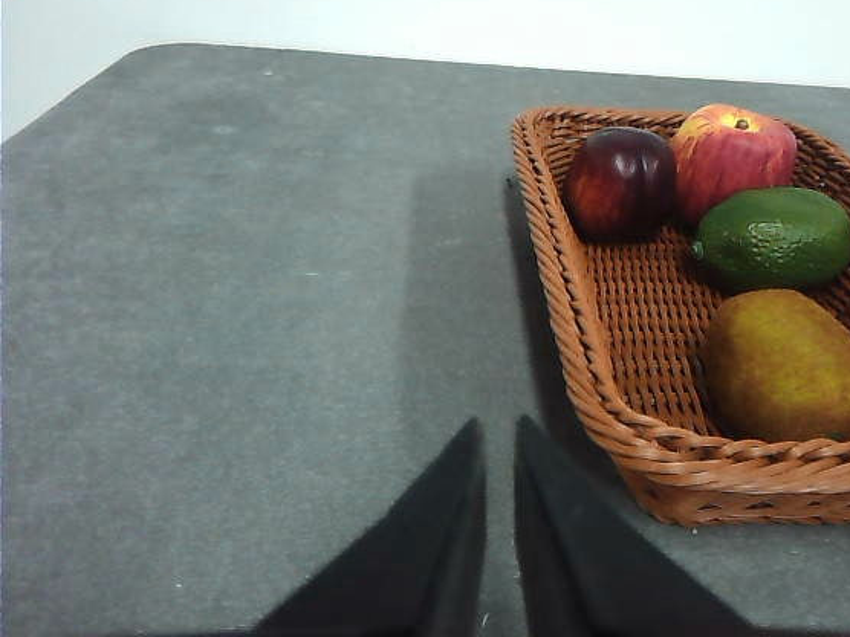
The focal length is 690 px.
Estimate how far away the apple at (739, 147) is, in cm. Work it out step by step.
Real span ≈ 6.6 cm
Endpoints: (678, 175), (788, 126)
Span in the image = √((788 - 678)² + (175 - 126)²) = 120 px
Depth = focal length × real span / span in the image = 690 × 6.6 / 120 = 38.0 cm
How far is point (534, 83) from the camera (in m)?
0.667
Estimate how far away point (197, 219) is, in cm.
40.2
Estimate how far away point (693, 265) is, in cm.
38.6
